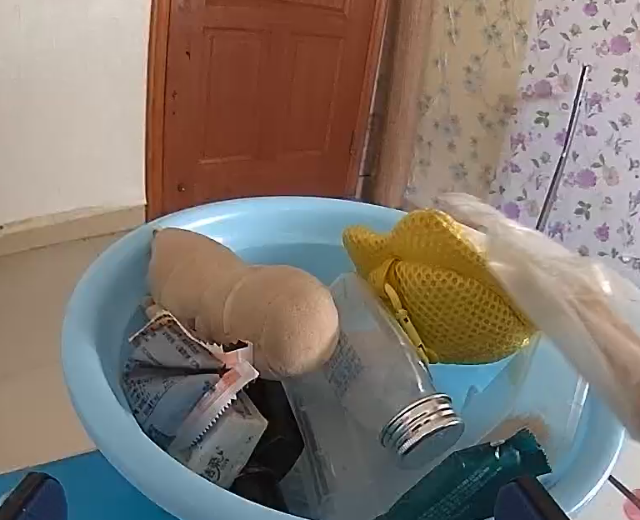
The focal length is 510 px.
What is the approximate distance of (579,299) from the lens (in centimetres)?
14.5

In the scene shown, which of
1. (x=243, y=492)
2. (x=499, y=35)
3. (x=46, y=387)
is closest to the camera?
(x=243, y=492)

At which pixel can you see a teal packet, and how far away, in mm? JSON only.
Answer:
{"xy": [468, 480], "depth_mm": 148}

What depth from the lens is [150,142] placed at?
1537 millimetres

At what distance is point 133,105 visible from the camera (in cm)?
145.1

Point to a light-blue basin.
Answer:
[109,371]

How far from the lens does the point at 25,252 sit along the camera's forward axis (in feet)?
4.67

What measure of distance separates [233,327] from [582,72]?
1.40 m

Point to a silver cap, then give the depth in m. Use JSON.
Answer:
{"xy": [423, 425], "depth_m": 0.174}

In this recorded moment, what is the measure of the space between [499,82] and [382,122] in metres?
0.53

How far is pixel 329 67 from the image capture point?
178.8 centimetres

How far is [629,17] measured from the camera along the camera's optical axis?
1.15 metres

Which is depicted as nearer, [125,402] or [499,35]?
[125,402]

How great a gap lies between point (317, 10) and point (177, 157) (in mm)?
705

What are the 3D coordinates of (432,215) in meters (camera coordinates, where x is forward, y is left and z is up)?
(0.200, -0.044, 0.018)

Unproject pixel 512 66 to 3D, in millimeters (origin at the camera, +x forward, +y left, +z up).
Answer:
(1521, -632, 648)

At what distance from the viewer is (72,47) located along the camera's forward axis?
1251mm

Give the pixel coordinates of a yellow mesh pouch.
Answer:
(442, 287)

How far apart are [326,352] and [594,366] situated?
98 mm

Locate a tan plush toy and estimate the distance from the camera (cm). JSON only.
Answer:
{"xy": [242, 296], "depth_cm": 18.6}

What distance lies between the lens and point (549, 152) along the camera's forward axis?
147.4 cm

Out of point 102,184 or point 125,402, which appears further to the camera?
point 102,184
